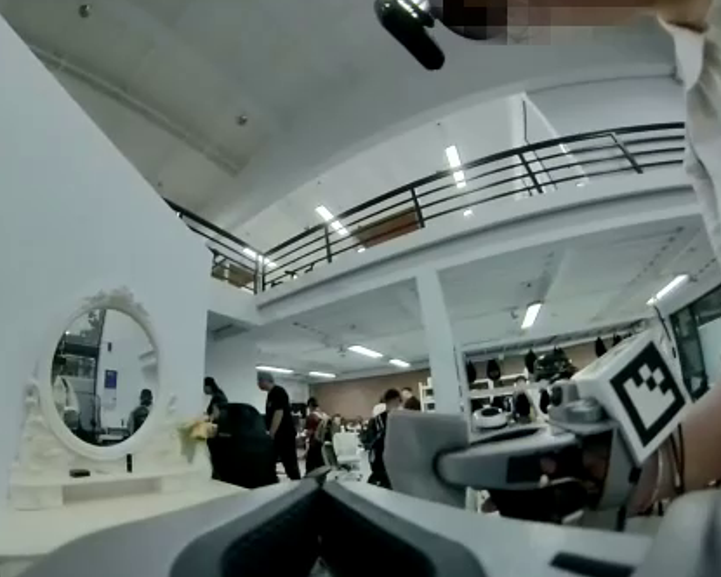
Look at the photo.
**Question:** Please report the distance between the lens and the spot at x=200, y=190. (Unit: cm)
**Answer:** Somewhere near 506.1 cm.

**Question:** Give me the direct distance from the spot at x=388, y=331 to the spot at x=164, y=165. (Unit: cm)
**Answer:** It comes to 562.3 cm.

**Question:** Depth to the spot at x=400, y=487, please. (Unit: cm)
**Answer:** Depth: 17.0 cm.

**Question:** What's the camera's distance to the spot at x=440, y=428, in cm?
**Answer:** Depth: 18.6 cm.

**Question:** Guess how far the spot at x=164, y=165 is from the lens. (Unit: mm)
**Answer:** 4384 mm, roughly.

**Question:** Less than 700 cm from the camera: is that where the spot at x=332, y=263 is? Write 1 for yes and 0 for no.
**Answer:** 1

